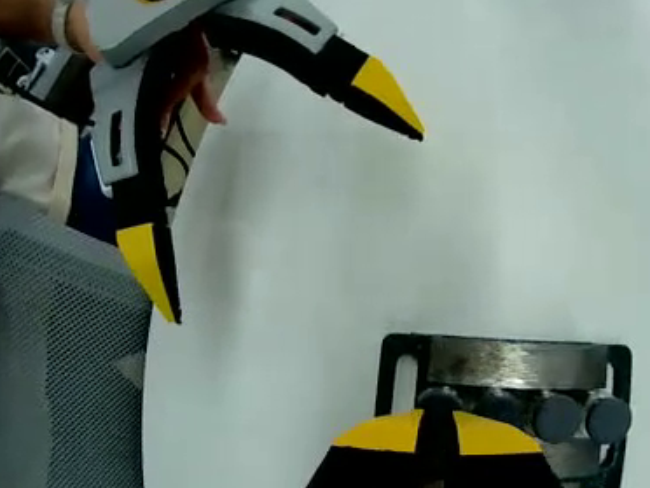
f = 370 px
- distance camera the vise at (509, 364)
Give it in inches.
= 5.4
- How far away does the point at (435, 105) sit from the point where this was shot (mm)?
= 240
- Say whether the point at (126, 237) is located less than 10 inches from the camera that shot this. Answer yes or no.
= yes
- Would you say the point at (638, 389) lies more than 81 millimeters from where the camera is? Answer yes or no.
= yes
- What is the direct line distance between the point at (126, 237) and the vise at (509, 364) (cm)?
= 18.1
